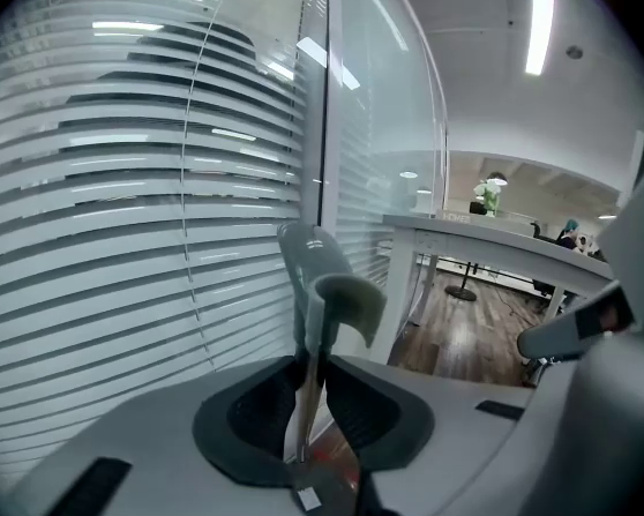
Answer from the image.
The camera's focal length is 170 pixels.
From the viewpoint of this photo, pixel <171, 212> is 118 mm away.
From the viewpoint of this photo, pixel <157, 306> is 116 mm away.
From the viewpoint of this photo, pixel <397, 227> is 366 mm away.
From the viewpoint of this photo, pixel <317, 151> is 212 mm away.
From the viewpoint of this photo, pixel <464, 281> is 1719 mm away.
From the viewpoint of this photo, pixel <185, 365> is 136 mm away.
